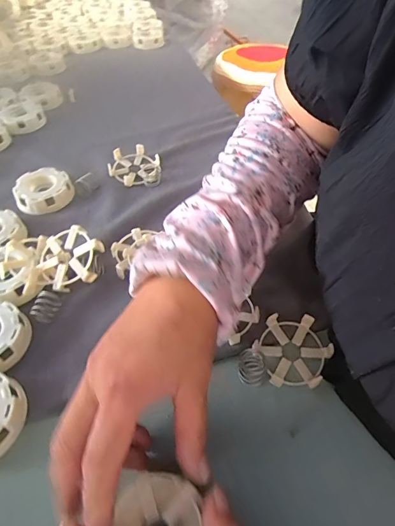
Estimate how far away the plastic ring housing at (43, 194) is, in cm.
44.7
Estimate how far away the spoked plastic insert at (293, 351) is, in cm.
30.9
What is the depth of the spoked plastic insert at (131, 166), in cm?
47.7
